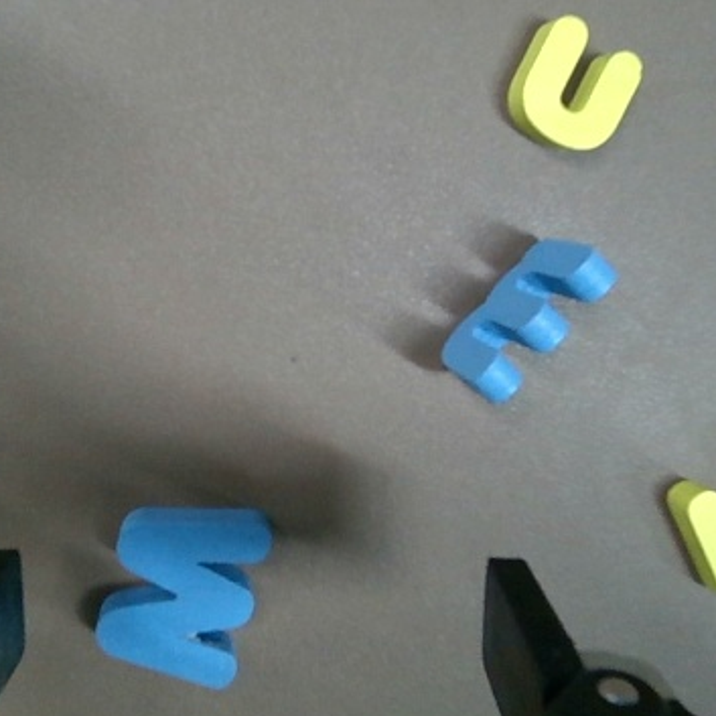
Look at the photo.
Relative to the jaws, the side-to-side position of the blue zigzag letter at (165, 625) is 0.8 inches to the left.
